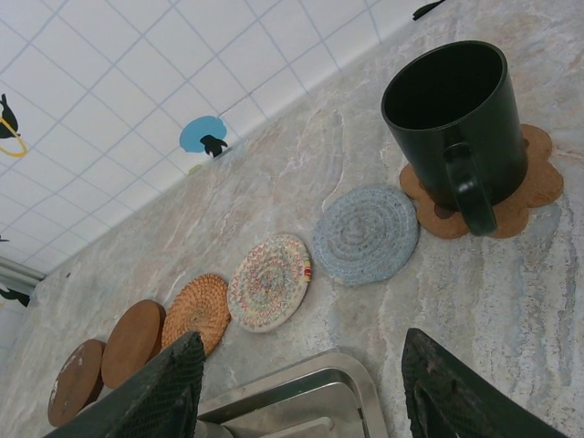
the blue-grey coaster located at (367, 235) ahead of fingertips along the gripper's axis (centimetres): 22
end effector lateral offset to the woven tan coaster located at (200, 310) (centimetres): left by 11
end effector lateral offset to the multicoloured coaster located at (269, 281) (centimetres): left by 3
fingertip distance (the flower-shaped cork coaster located at (538, 183)) (centimetres): 25
the woven tan coaster located at (200, 310) axial distance ahead of gripper (centimetres): 25
